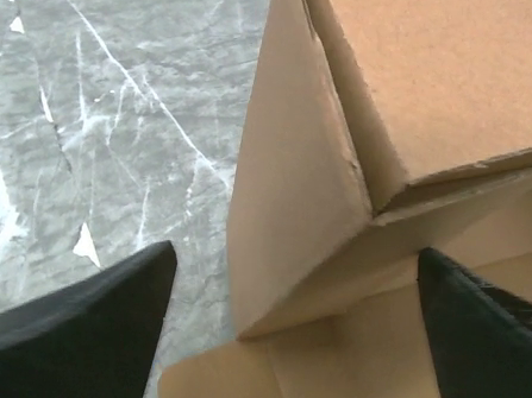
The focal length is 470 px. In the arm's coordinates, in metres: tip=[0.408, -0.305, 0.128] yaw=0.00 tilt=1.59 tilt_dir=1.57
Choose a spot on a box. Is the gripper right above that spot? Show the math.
Box: pixel (479, 103)
Where the gripper would land: (294, 256)
Gap right in the picture: about 0.015 m
Gap up in the picture: about -0.018 m (as if seen from straight overhead; perspective puts the point's pixel above the landing spot)
Picture right, in the arm's axes = (cos(yaw), sin(yaw)) = (cos(0.00), sin(0.00)) = (1.000, 0.000)
Picture up, in the arm's axes = (-sin(yaw), cos(yaw)) = (0.000, 1.000)
Move = gap right * picture right + gap up * picture up = 0.015 * (1.000, 0.000) + (-0.018) * (0.000, 1.000) = (0.015, -0.018) m
New position = tip + move = (0.408, -0.305) + (0.015, -0.018) = (0.423, -0.323) m
Distance to move = sqrt(0.015^2 + (-0.018)^2) = 0.023 m
Lined up (within 0.02 m)? 0.023 >= 0.02, so no
